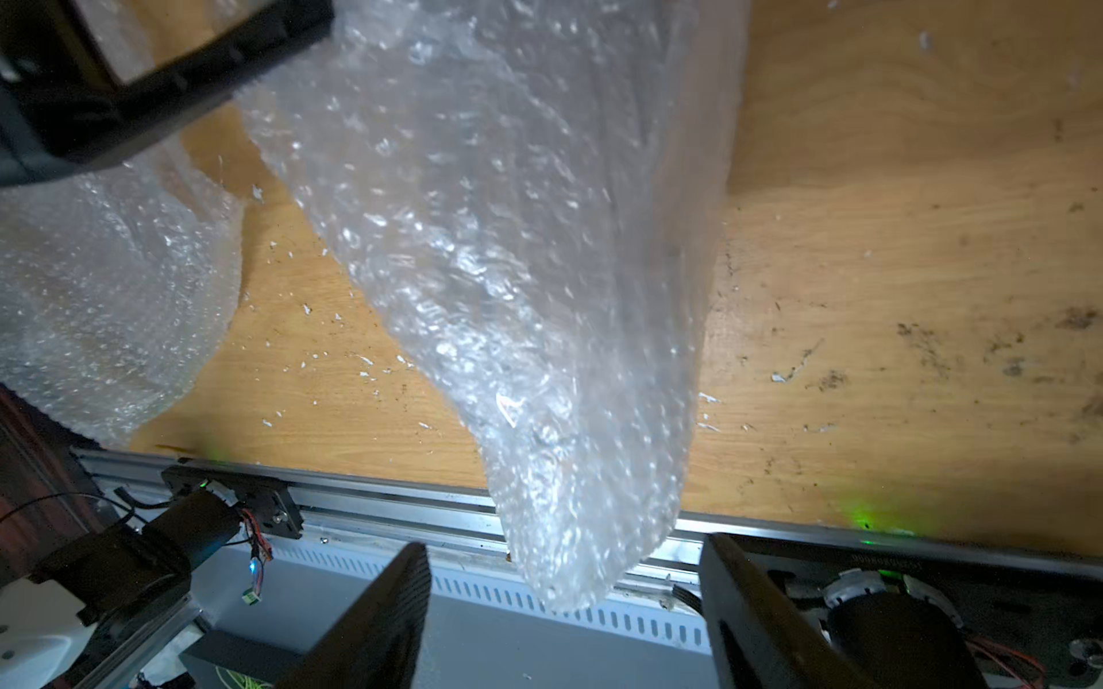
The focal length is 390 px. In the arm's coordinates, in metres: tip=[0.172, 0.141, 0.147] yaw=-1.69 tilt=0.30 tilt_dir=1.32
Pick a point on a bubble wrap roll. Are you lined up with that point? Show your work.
Bubble wrap roll: pixel (465, 99)
Going straight down, the gripper lands at: (633, 331)
Error right in the picture ~ -0.036 m
Error up in the picture ~ 0.097 m
Picture right, in the arm's axes = (cos(yaw), sin(yaw)) = (cos(-1.69), sin(-1.69)) = (-0.119, -0.993)
Picture up, in the arm's axes = (-sin(yaw), cos(yaw)) = (0.993, -0.119)
Move = error right * picture right + error up * picture up = -0.036 * (-0.119, -0.993) + 0.097 * (0.993, -0.119) = (0.101, 0.024) m
Goal = tip + move = (0.172, 0.141) + (0.101, 0.024) = (0.273, 0.165) m
Distance to move = sqrt(0.101**2 + 0.024**2) = 0.104 m
Lined up (within 0.02 m)? 0.104 >= 0.02, so no
